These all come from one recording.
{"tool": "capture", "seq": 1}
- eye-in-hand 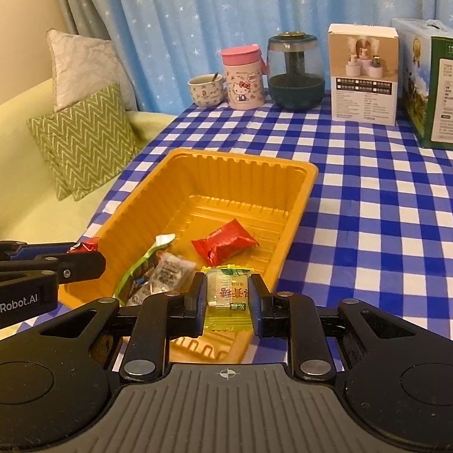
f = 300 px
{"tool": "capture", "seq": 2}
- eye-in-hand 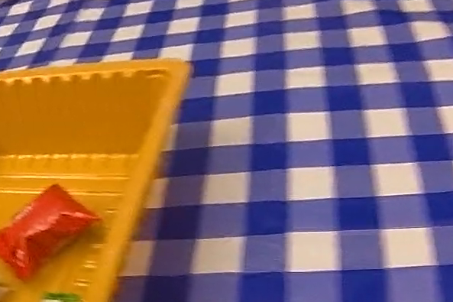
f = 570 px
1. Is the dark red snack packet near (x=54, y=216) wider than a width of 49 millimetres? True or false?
False.
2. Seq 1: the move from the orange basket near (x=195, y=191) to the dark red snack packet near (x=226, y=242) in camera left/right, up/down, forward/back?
Right: 47 millimetres, down: 64 millimetres, back: 112 millimetres.
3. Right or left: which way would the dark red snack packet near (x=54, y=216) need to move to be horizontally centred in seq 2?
Right.
